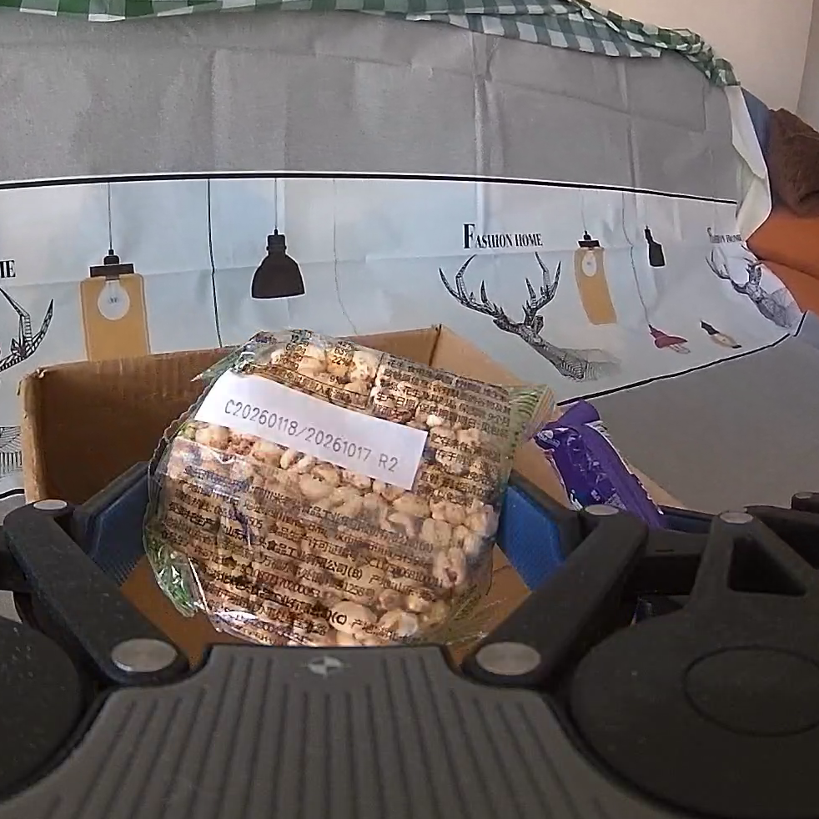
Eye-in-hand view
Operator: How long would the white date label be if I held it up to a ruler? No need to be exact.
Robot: 2 inches.
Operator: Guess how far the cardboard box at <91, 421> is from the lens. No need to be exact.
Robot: About 13 inches from the camera.
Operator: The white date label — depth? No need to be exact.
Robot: 5 inches or so.
